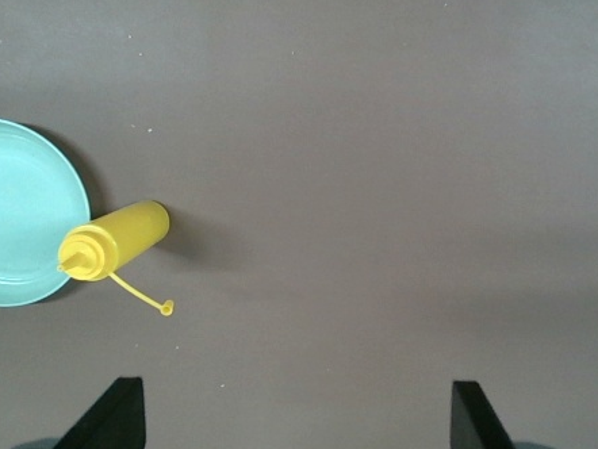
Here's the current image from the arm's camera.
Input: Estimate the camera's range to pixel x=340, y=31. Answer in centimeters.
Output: 51.6 centimetres
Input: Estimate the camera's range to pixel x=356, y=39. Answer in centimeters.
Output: 51.7 centimetres
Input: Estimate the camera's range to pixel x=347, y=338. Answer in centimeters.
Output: 58.6 centimetres
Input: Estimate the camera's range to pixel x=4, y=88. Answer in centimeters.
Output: 55.5 centimetres
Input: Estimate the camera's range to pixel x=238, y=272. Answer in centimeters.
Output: 57.9 centimetres
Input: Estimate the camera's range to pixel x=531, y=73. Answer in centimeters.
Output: 51.0 centimetres
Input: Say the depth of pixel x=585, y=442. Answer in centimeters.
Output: 59.1 centimetres
